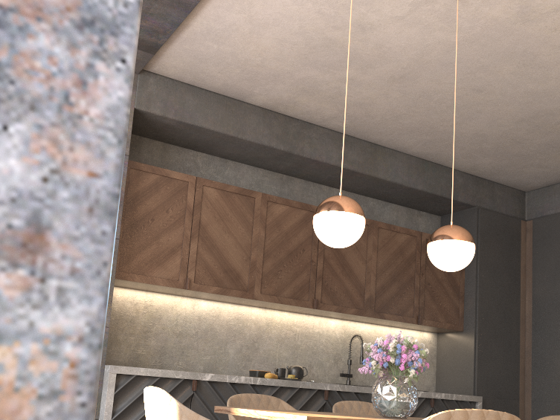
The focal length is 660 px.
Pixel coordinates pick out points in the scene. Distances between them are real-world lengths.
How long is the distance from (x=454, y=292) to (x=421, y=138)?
1540mm

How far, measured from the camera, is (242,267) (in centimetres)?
506

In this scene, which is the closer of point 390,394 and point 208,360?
point 390,394

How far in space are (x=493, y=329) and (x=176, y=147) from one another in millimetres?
3355

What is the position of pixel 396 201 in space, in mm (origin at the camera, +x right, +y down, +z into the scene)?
(1122, -82, 6358)

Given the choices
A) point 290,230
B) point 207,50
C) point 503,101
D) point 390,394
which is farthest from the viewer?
point 290,230

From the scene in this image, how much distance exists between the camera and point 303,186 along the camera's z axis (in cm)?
593

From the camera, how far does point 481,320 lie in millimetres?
6040

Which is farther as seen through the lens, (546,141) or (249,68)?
(546,141)

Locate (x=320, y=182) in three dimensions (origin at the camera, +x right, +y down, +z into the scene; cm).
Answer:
(37, -24, 600)

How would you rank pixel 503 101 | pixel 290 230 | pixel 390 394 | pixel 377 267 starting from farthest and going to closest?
pixel 377 267 → pixel 290 230 → pixel 503 101 → pixel 390 394

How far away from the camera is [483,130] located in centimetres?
540

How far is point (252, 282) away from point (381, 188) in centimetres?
167

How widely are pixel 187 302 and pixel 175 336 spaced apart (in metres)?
0.29

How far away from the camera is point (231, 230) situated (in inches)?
200

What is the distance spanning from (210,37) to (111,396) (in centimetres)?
238

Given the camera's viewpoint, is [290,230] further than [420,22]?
Yes

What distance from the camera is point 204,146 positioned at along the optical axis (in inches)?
211

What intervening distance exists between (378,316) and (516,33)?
259cm

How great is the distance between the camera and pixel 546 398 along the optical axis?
19.5 ft

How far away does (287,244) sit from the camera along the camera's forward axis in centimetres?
531

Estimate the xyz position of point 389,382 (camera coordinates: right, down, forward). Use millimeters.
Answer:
(494, 777, 2898)

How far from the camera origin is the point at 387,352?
9.56ft
